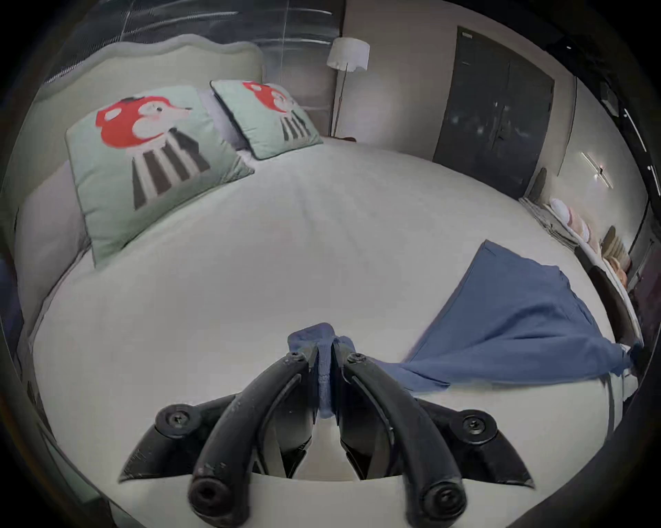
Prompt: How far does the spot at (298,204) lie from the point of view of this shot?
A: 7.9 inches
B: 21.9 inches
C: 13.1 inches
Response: C

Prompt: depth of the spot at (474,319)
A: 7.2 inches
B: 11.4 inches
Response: A

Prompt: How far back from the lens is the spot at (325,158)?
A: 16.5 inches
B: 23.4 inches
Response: B

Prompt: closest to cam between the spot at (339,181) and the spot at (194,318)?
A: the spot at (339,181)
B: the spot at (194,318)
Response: B

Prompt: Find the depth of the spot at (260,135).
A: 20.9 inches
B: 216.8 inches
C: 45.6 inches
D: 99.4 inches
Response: A

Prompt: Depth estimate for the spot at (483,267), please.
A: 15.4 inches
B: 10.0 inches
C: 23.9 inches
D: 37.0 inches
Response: B

